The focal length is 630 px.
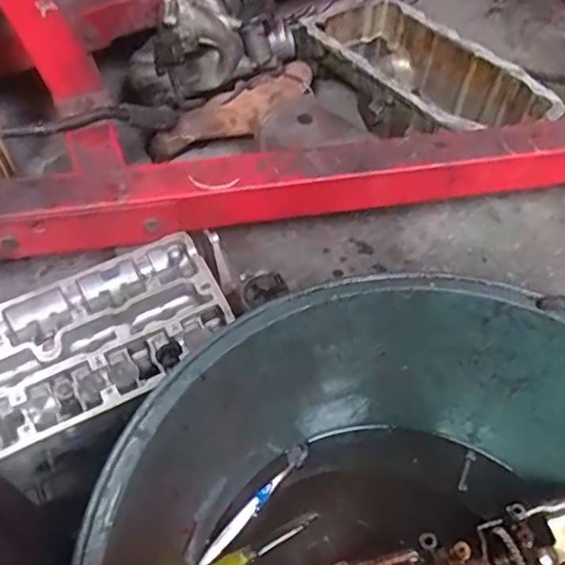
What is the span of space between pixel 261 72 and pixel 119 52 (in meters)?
0.333

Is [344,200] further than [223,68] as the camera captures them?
No

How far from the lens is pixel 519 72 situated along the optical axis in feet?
3.612

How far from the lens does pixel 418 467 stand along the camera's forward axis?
964mm

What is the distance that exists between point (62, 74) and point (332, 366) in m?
0.624

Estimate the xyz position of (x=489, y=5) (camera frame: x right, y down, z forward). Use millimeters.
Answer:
(487, -651, 1496)

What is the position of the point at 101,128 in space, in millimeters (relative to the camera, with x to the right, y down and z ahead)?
(-271, -230, 931)

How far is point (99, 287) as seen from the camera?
30.85 inches

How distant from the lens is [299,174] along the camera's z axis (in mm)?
876

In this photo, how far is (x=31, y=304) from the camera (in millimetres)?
762

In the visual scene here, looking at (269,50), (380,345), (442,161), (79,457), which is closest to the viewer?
(380,345)

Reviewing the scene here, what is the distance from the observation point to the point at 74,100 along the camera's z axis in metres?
0.933

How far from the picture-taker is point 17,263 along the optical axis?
995mm

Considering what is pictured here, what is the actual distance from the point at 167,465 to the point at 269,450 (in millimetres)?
215

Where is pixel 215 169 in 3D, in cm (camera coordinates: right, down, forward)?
(-9.4, -15.7, 87.2)

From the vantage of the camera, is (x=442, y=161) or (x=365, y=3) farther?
(x=365, y=3)

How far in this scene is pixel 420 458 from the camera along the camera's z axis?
964 mm

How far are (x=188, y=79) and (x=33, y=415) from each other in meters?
0.636

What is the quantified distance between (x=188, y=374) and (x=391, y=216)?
0.594 metres

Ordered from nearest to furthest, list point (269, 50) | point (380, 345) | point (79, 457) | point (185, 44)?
point (380, 345)
point (79, 457)
point (185, 44)
point (269, 50)

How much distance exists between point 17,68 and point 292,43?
0.528 m

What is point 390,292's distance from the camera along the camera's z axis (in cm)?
64.6
